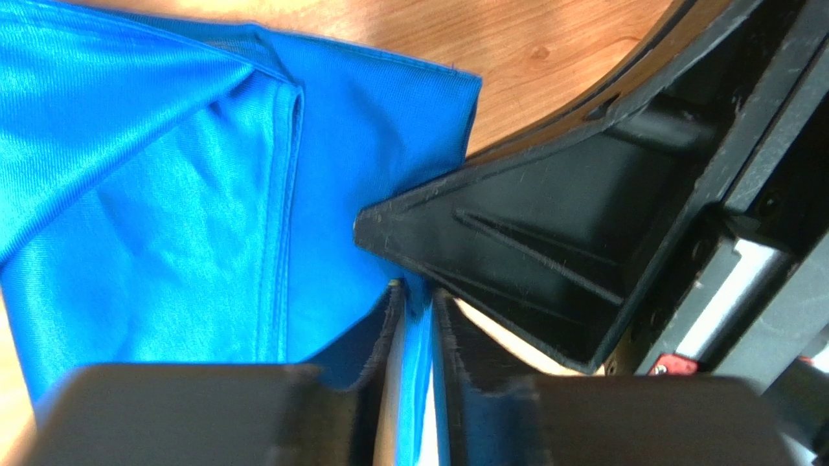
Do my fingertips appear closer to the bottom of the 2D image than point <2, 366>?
No.
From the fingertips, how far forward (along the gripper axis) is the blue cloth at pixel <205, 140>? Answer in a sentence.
The fingertips would draw even with the blue cloth at pixel <205, 140> after a forward move of 1.3 in.
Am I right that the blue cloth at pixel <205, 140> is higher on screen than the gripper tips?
Yes.
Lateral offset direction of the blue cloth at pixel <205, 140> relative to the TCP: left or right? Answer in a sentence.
Relative to the end effector, the blue cloth at pixel <205, 140> falls on the left.
